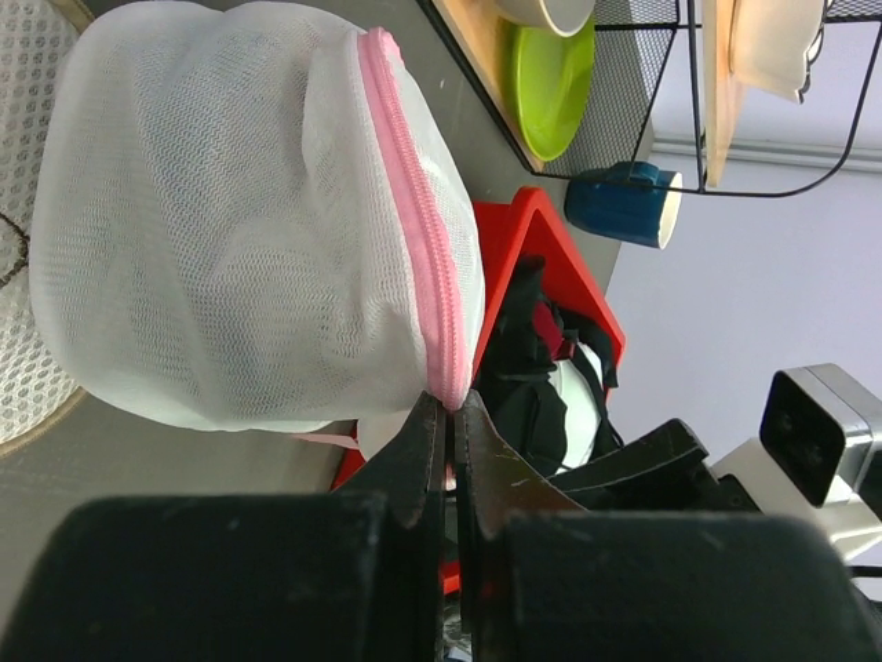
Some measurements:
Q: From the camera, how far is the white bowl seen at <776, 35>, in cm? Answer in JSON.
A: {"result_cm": 30.1}
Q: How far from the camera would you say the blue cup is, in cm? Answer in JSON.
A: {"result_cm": 57.0}
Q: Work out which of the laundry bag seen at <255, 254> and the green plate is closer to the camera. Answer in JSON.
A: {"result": "laundry bag"}
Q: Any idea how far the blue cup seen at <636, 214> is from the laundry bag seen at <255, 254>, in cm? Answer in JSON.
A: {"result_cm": 50.9}
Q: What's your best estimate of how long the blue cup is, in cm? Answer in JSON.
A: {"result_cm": 12.3}
